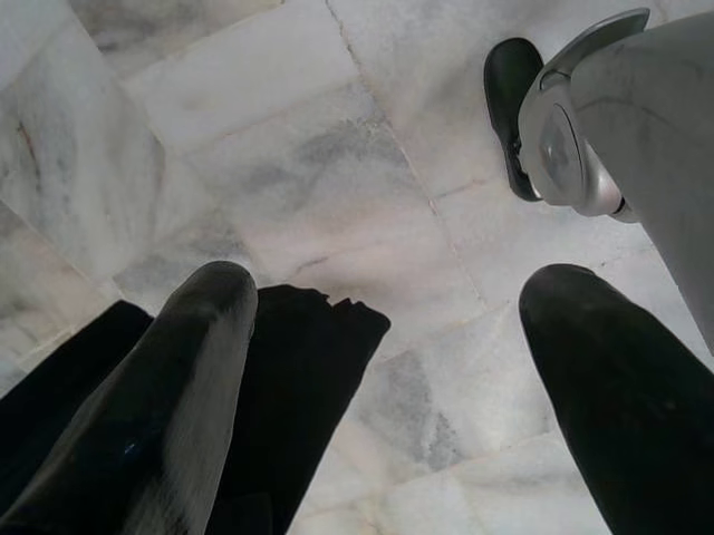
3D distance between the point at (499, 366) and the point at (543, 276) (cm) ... 60.2
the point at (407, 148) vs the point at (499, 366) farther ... point at (499, 366)
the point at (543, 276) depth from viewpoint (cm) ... 9.9
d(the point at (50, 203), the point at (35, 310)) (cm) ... 22.3
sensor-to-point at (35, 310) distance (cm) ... 77.8
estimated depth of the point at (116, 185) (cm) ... 64.3
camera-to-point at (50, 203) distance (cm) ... 67.6
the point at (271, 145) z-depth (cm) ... 58.3
